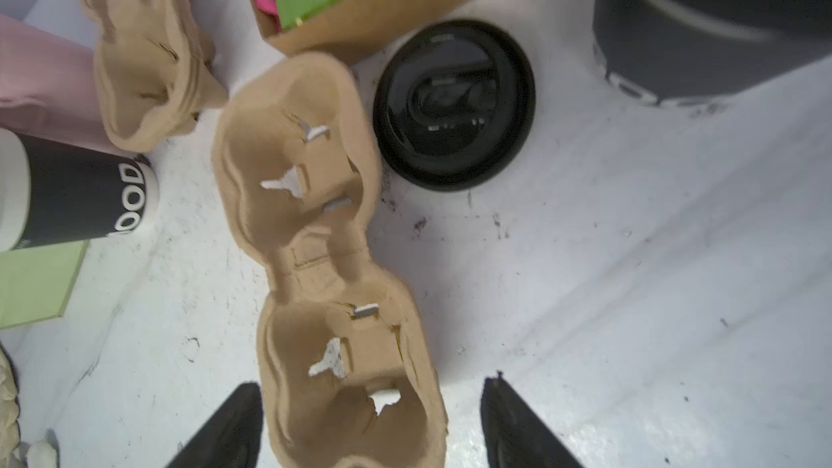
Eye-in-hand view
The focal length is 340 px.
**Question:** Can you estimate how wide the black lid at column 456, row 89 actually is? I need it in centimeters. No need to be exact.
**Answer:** 8 cm

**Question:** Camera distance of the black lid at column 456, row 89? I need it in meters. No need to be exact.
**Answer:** 0.18 m

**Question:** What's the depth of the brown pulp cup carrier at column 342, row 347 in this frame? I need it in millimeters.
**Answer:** 217 mm

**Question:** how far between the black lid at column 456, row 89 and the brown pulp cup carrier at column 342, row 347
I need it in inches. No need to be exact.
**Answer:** 6 in

